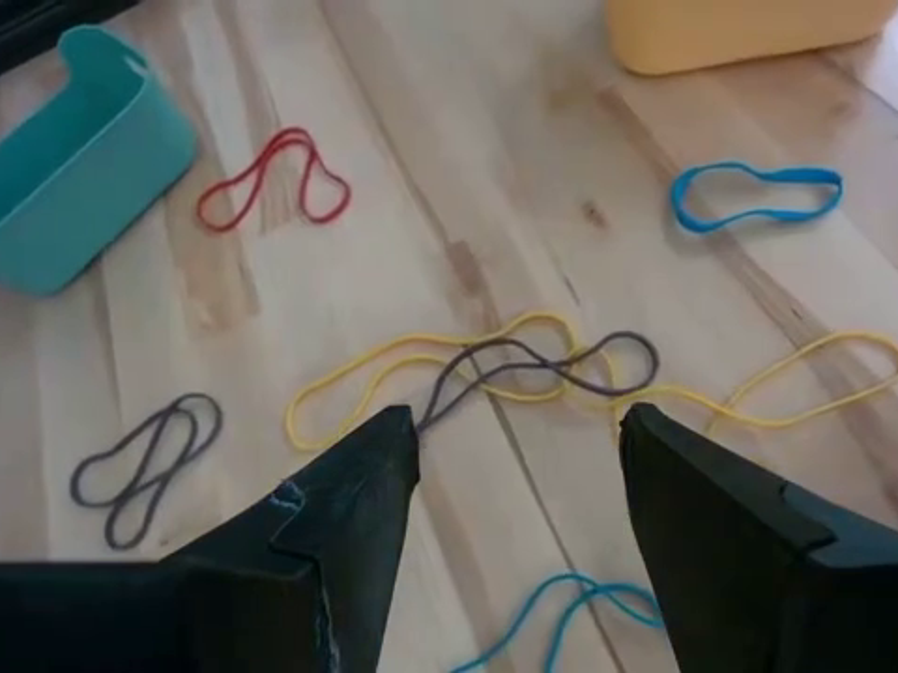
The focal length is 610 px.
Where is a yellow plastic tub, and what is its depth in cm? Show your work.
Position in the image: (674, 36)
Edges: (610, 37), (863, 37)
Apparent span = 863 - 610 = 253 px
Real span ≈ 12.1 cm
Distance from the camera = focal length * real span / apparent span = 610 * 12.1 / 253 = 29.2 cm
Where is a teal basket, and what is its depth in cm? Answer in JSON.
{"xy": [17, 221], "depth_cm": 31.1}
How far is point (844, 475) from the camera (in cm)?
22.3
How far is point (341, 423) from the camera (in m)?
0.280
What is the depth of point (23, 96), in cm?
45.7
